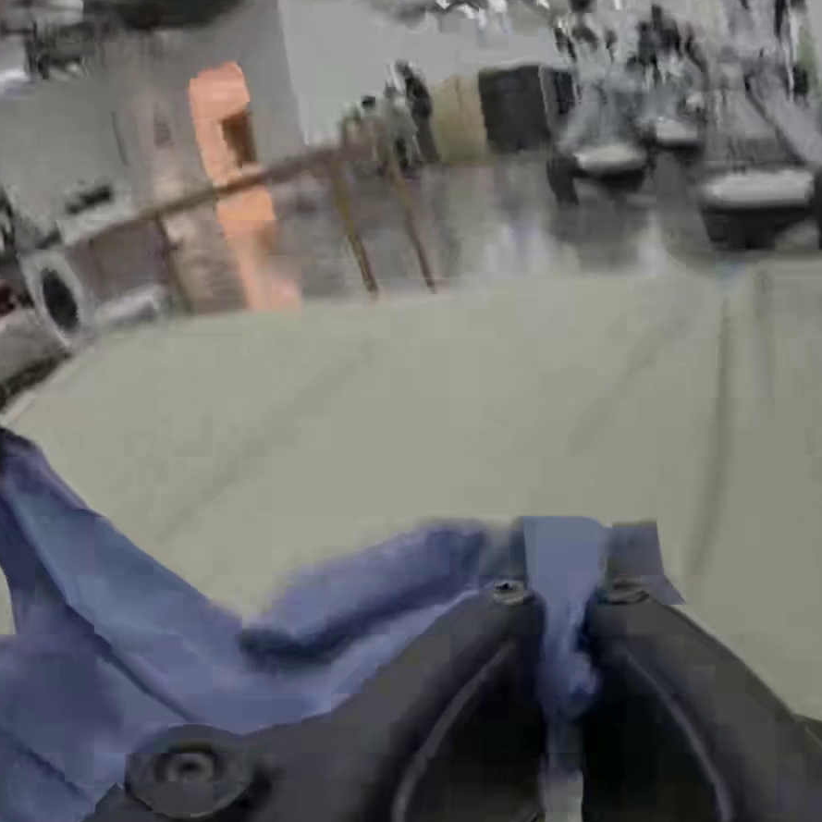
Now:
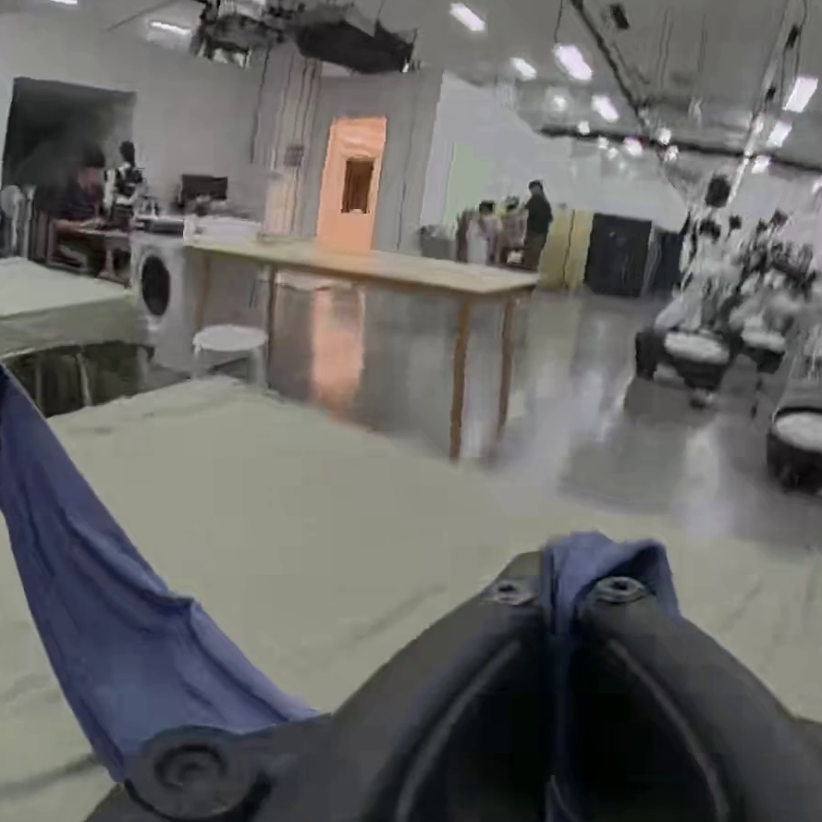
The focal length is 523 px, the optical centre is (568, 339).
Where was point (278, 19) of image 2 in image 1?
[99, 13]
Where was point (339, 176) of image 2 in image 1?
[216, 137]
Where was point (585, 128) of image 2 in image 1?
[444, 1]
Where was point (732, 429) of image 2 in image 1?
[670, 224]
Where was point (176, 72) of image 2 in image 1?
[21, 113]
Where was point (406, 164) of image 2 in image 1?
[273, 96]
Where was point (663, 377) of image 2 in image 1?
[586, 197]
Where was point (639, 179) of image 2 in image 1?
[517, 34]
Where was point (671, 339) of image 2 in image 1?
[582, 156]
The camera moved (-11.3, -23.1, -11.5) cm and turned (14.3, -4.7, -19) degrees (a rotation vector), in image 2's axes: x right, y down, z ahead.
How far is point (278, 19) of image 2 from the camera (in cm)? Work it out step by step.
Match in image 1: (99, 13)
Lens distortion: too large to triangulate
Depth by eye: about 567.1 cm
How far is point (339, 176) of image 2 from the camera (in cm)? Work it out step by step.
Match in image 1: (216, 137)
Lens distortion: too large to triangulate
Depth by eye: about 729.7 cm
